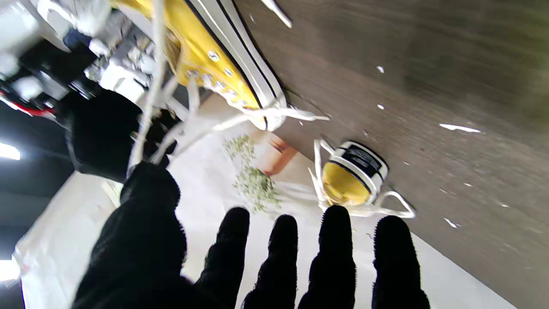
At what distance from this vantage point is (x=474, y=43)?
91 mm

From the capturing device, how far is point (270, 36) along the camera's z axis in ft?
0.688

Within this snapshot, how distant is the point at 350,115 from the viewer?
9.02 inches

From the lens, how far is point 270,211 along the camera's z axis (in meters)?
0.603

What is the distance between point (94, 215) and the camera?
0.812m

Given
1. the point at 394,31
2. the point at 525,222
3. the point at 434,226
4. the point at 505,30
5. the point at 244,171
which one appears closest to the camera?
the point at 505,30

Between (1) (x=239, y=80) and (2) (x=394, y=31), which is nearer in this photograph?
(2) (x=394, y=31)

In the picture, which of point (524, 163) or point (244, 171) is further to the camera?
point (244, 171)

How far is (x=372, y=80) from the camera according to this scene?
15.9 cm

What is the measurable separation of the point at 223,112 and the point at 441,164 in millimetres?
662

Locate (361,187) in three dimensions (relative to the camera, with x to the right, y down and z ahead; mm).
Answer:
(106, 23, 258)

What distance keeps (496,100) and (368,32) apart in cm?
6.8

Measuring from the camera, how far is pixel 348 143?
282 mm

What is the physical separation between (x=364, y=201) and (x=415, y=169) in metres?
0.069

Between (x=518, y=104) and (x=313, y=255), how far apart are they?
487 mm

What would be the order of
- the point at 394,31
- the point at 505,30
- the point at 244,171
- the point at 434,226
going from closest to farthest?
the point at 505,30, the point at 394,31, the point at 434,226, the point at 244,171

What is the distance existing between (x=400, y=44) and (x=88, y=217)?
1013 millimetres

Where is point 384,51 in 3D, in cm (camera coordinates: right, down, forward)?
(6.5, -6.4, 12.9)

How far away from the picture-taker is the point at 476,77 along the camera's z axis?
0.102 m

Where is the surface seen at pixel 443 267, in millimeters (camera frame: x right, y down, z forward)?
(331, 187, 432)

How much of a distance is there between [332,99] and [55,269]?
108.1 cm

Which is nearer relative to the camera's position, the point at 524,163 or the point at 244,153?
the point at 524,163

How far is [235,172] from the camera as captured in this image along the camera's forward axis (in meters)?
0.678
